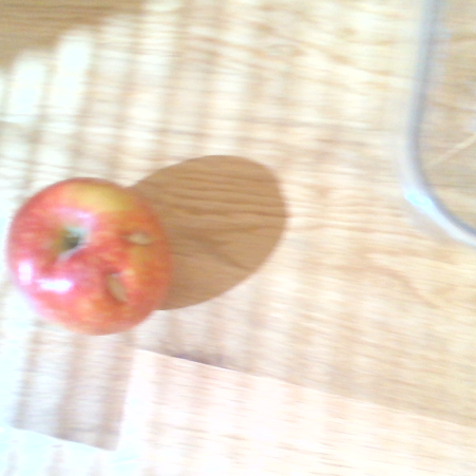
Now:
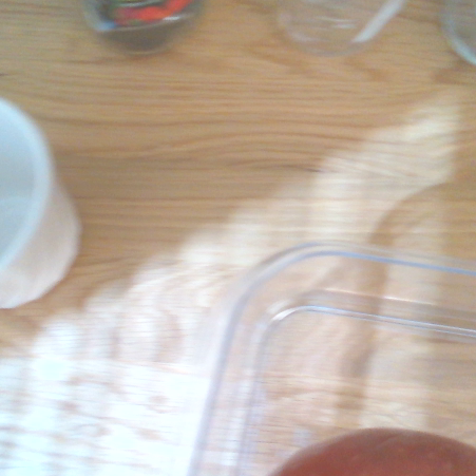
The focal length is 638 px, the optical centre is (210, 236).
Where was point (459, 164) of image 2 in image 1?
out of view
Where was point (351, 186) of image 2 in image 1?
out of view
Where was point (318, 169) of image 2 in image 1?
out of view
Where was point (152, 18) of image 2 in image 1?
out of view
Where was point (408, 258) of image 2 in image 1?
out of view
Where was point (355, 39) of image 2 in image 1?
out of view
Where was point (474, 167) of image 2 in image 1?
out of view
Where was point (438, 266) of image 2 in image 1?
out of view
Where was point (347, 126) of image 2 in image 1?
out of view
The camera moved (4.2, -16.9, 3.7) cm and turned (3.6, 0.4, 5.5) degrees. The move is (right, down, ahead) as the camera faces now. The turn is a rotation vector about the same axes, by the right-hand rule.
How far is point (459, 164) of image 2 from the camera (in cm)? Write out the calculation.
Same point in image 1: out of view, so can't triangulate
Depth by eye: about 38.7 cm
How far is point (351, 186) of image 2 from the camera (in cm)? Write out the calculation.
Same point in image 1: out of view, so can't triangulate
Depth by eye: about 38.8 cm
